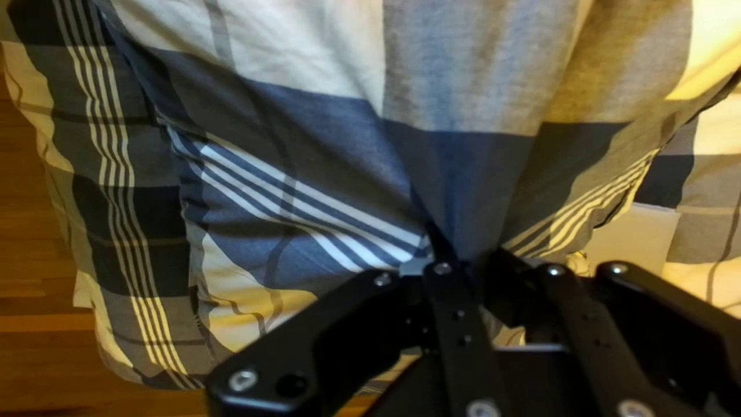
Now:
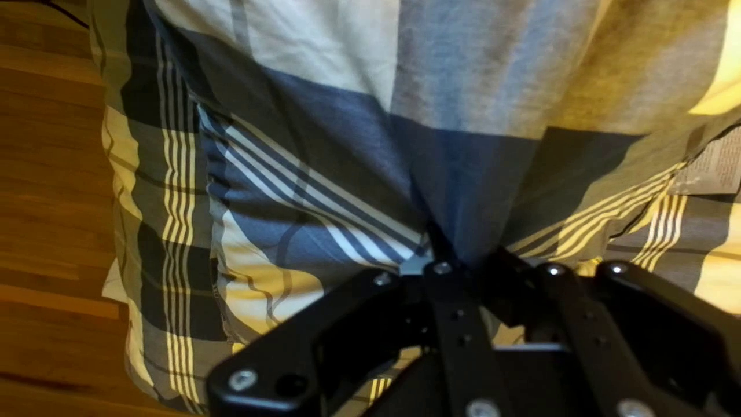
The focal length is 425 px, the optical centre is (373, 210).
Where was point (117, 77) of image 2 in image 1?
out of view
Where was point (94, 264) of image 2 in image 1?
[59, 275]
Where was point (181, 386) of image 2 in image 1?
[162, 358]
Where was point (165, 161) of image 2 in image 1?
[82, 90]
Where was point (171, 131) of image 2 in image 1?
[80, 49]
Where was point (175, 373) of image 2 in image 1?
[151, 343]
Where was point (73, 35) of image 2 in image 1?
out of view
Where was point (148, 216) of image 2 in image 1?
[79, 165]
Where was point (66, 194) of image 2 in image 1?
[10, 204]
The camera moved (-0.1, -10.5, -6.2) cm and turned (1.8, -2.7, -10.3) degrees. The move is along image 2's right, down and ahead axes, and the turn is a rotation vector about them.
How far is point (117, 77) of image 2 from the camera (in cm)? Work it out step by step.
Match in image 1: out of view, so can't triangulate
Depth by eye: about 53.4 cm
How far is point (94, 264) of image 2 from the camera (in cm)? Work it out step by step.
Match in image 1: (59, 275)
Lens distortion: small
Without the rotation = (59, 275) rotated by (-1.8, 2.7, 10.3) degrees = (81, 232)
Disparity in y = 232 - 264 = -32 px
Pixels from centre = 232 - 210 = 22 px
Depth = (focal length * move down - pixels from centre * move ahead) / disparity = (425 * (-10.5) - 22 * (-6.2)) / (-32) = (-4462.5 - (-136.4)) / (-32) = -4326.1 / (-32) = 135.2 cm
